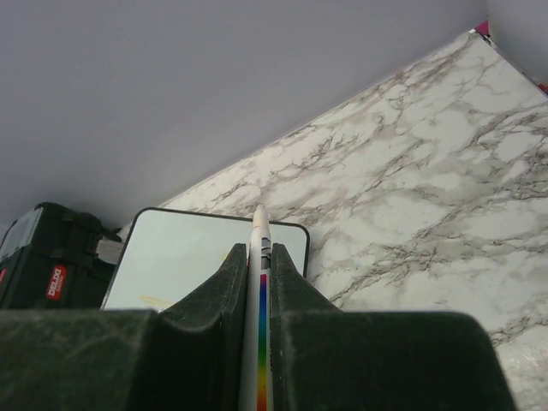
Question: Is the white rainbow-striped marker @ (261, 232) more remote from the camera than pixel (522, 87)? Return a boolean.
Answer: False

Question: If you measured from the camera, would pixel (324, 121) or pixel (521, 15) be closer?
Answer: Pixel (521, 15)

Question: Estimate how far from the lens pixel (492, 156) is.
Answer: About 483 millimeters

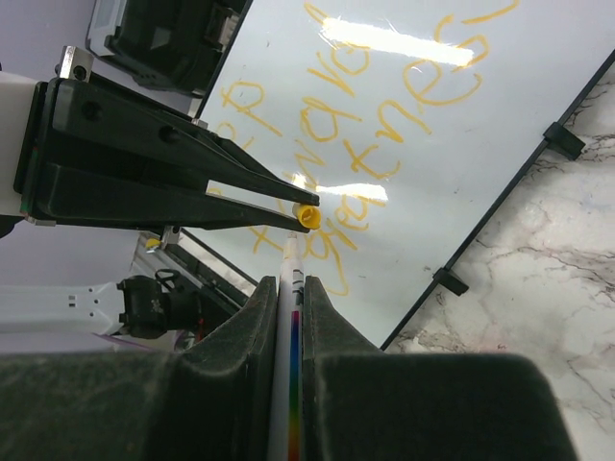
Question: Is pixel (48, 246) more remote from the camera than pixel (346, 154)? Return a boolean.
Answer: True

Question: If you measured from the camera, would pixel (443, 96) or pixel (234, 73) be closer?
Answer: Pixel (443, 96)

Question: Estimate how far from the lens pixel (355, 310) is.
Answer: About 388 millimeters

